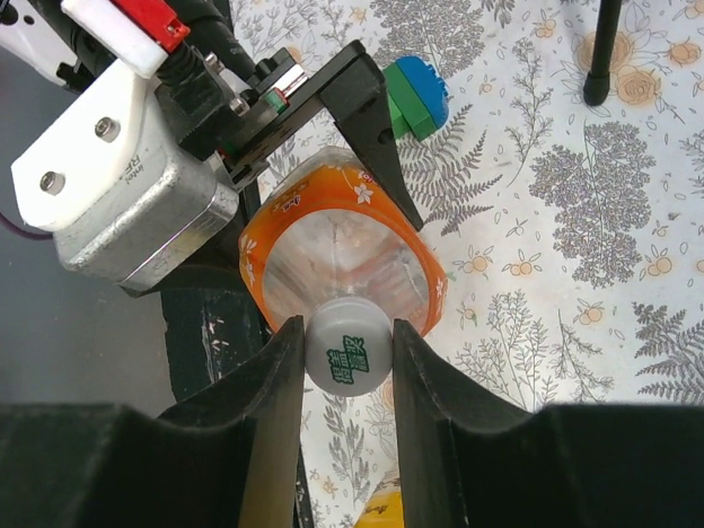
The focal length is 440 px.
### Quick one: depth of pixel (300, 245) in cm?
18.0

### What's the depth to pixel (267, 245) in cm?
18.4

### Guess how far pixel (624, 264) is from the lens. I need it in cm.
33.2

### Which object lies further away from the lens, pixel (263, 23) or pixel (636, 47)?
pixel (263, 23)

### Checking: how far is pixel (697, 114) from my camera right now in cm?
32.8

